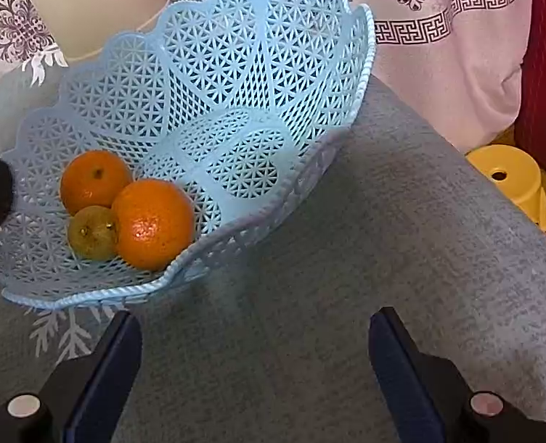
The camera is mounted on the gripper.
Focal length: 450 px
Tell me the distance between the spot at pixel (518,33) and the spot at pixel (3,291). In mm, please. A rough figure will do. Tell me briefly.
I get 1005 mm.
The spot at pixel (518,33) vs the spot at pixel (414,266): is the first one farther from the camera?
yes
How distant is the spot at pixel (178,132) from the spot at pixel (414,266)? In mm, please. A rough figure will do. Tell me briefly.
Close to 170 mm.
